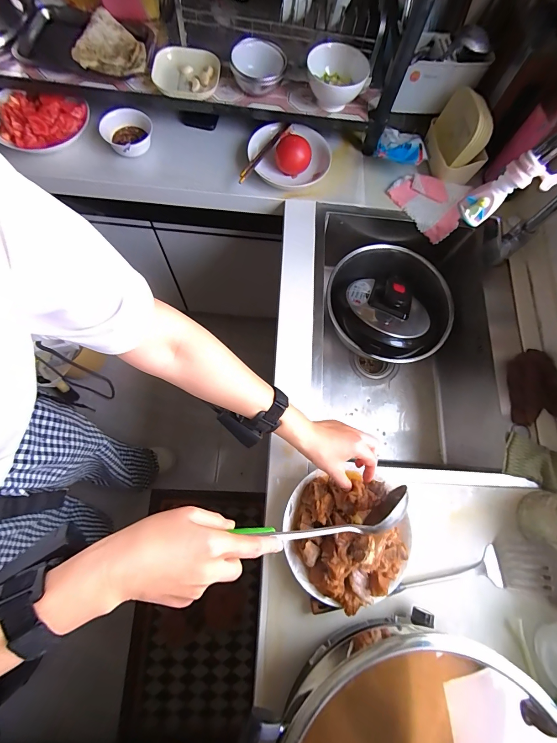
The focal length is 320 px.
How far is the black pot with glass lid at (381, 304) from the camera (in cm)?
79.3
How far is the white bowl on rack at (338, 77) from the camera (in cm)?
66.6
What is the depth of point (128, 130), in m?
0.681
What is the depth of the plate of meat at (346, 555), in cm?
47.9
